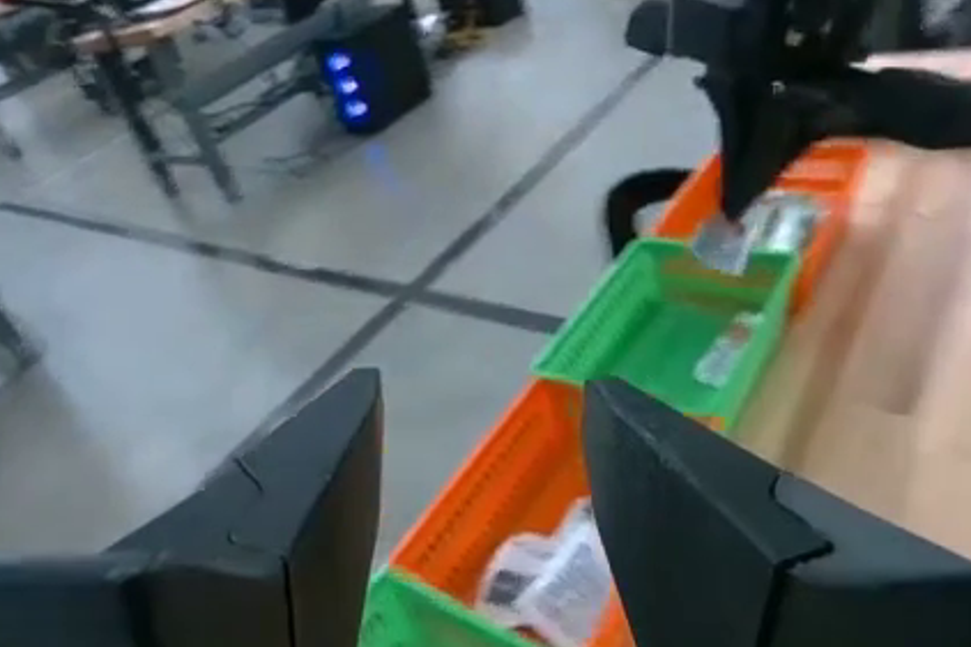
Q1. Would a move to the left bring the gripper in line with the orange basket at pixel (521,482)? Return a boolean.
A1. False

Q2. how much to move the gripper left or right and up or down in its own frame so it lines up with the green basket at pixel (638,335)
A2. 13.5cm right, 15.7cm down.

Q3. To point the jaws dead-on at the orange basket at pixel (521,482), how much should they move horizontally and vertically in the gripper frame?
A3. 4.2cm right, 20.0cm down.

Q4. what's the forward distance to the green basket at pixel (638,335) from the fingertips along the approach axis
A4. 38.6cm.

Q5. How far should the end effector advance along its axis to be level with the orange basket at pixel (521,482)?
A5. 27.2cm.

